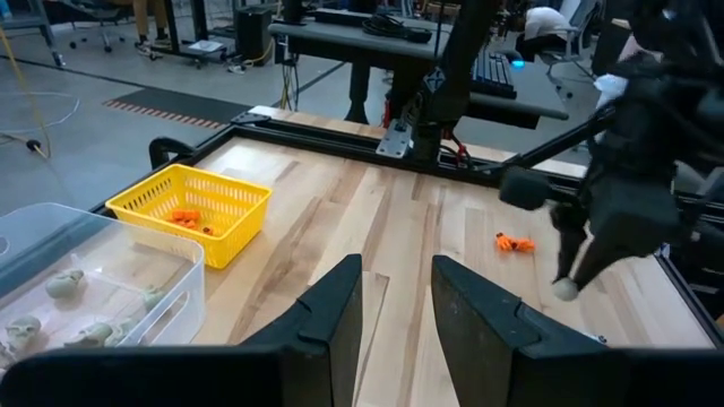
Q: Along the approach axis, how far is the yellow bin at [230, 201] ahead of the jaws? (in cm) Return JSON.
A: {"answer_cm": 35.9}
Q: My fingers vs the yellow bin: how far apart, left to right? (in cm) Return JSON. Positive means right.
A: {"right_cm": -19.0}
